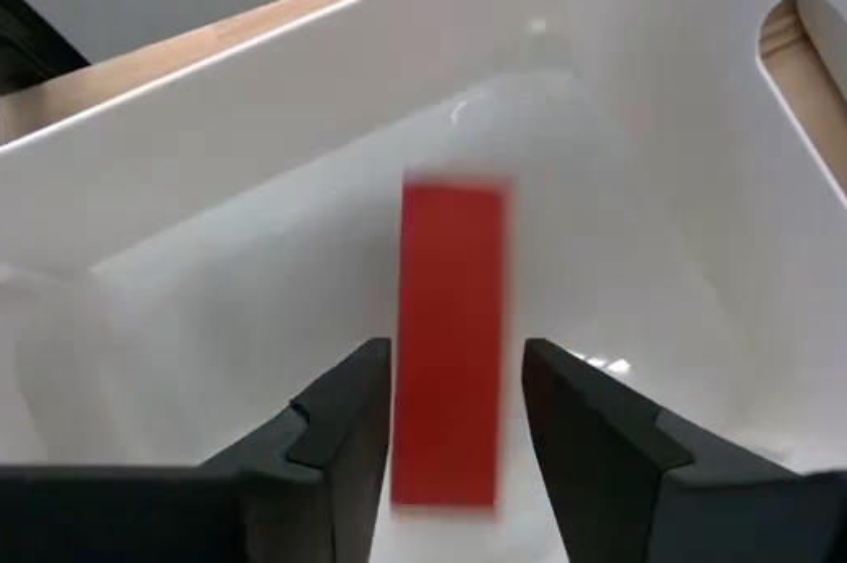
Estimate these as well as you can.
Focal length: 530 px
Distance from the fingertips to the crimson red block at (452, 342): 0.3 inches.
